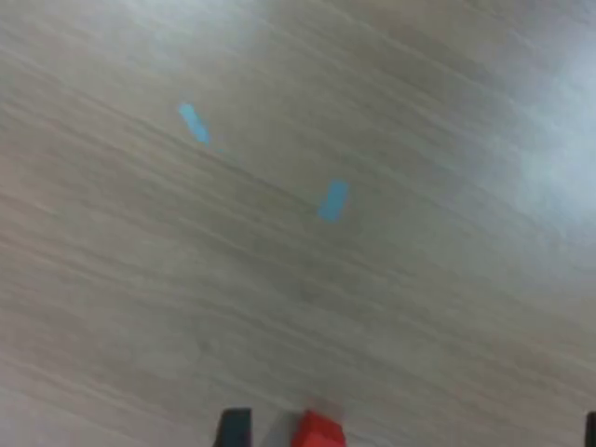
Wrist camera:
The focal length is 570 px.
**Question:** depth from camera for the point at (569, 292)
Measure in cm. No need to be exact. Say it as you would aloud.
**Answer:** thirty-six centimetres

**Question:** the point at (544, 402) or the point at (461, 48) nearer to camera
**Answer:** the point at (461, 48)

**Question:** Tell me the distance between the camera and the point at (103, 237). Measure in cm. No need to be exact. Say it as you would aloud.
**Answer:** thirty-three centimetres

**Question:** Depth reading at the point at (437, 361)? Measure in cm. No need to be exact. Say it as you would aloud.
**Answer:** thirty-six centimetres

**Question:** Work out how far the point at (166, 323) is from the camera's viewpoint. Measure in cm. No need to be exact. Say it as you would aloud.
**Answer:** thirty-five centimetres

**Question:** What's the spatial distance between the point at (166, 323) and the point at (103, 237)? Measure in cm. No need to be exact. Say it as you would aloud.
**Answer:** six centimetres

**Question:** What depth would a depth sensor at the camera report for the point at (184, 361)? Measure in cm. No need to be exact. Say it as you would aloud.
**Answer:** thirty-five centimetres

